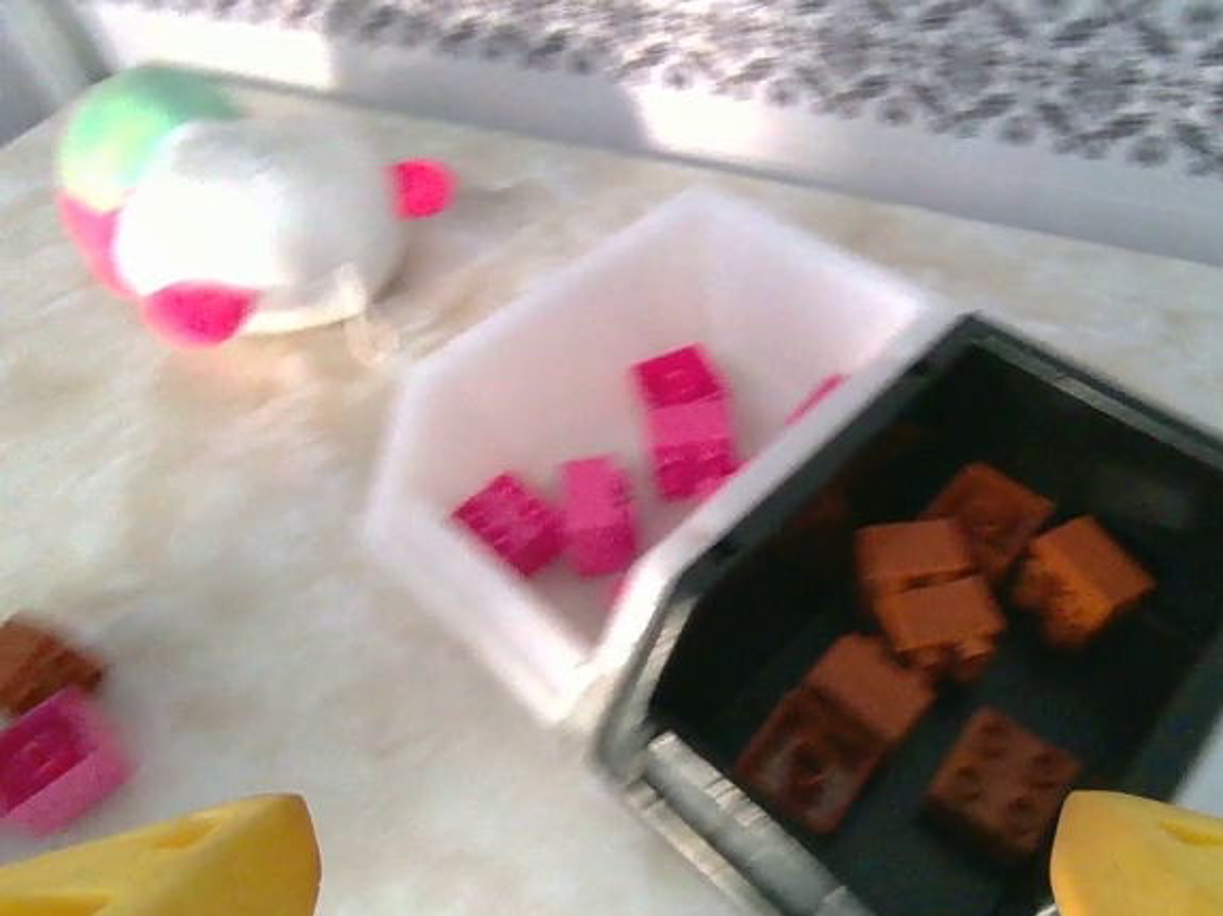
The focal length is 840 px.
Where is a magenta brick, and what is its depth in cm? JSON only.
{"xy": [64, 761], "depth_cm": 26.5}
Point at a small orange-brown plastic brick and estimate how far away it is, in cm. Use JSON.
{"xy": [1002, 787], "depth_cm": 23.7}
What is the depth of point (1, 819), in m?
0.252
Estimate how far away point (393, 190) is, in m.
0.395
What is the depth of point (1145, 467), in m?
0.250
